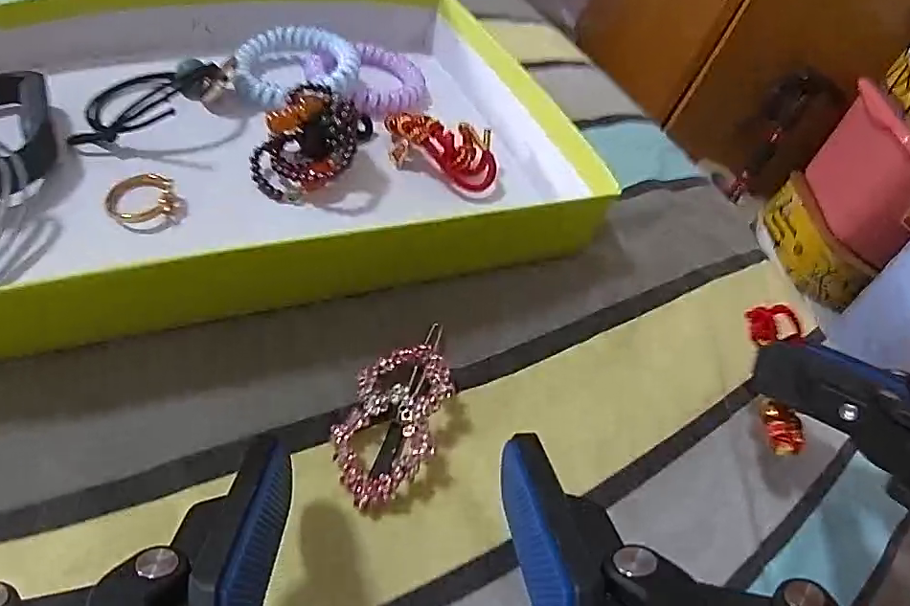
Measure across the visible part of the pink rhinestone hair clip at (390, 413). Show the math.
Actual size ≈ 2.2 cm
Edges: (358, 397), (431, 434)
Size in pixels = √((431 − 358)² + (434 − 397)²) = 82 px
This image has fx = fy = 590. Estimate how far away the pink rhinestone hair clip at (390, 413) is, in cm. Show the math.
Depth = focal length × actual size ÷ size in pixels = 590 × 2.2 ÷ 82 = 15.8 cm
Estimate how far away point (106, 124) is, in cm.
19.3
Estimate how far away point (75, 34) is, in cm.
20.4
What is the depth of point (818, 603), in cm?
6.1
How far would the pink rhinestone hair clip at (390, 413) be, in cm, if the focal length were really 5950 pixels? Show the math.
Depth = focal length × actual size ÷ size in pixels = 5950 × 2.2 ÷ 82 = 159.6 cm
